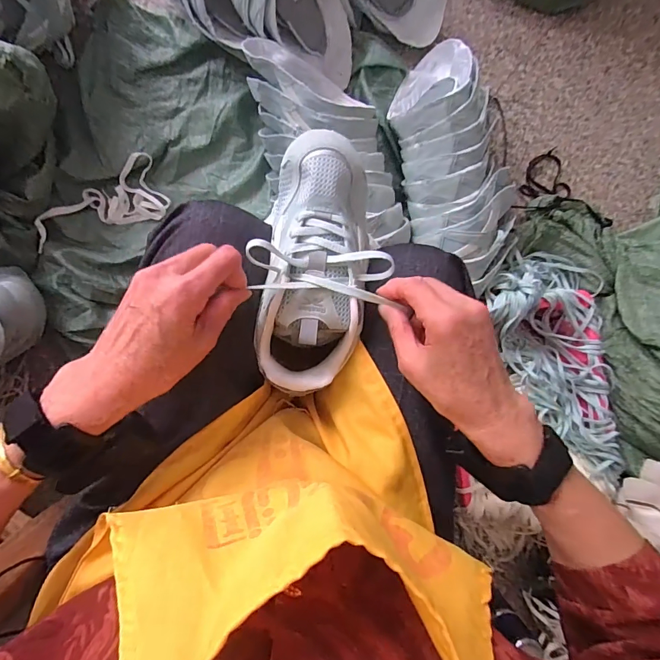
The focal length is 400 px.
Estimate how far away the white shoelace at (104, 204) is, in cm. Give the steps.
Opposite edges: (38, 237), (170, 199)
Actual span ≈ 25.0 cm
Span in the image = √((170 - 38)² + (237 - 199)²) = 137 px
Depth = focal length · actual span / span in the image = 400 · 25.0 / 137 = 73.0 cm
